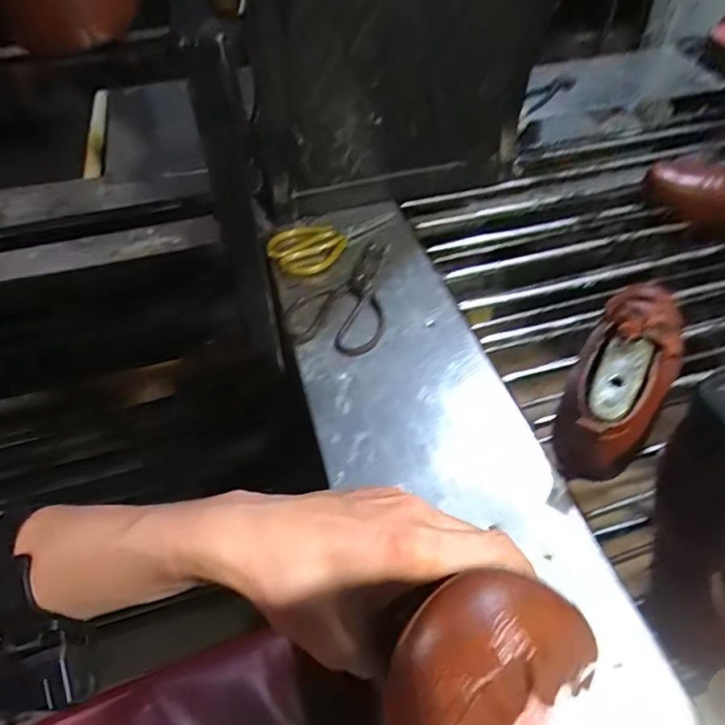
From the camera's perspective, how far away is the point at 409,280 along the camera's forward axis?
69.7cm

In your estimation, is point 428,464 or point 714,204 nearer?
point 428,464

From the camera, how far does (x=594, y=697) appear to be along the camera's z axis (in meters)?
0.38

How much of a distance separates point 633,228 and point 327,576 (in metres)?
0.77

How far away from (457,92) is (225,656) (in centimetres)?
74.5

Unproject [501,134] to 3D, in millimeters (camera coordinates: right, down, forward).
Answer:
(210, -345, 800)

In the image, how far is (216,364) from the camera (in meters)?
0.55

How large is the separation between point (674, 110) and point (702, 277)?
1.862ft

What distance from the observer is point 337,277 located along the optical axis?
706 millimetres

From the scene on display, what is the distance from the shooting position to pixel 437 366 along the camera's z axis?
0.60 m

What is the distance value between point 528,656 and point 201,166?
786 mm

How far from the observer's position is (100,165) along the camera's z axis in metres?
0.78

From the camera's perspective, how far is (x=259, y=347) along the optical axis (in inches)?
21.02

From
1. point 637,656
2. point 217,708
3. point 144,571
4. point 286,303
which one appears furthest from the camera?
point 286,303

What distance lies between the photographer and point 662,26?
2155 millimetres

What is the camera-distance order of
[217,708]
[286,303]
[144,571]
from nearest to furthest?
[144,571] → [217,708] → [286,303]

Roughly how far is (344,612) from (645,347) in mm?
380

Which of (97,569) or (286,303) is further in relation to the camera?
(286,303)

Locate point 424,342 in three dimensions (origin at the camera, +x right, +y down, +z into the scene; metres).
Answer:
(0.074, -0.023, 0.624)

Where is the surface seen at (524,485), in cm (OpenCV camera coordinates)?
(15.2, 11.6, 49.9)

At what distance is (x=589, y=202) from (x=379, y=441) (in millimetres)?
592

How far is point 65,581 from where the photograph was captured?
0.28m
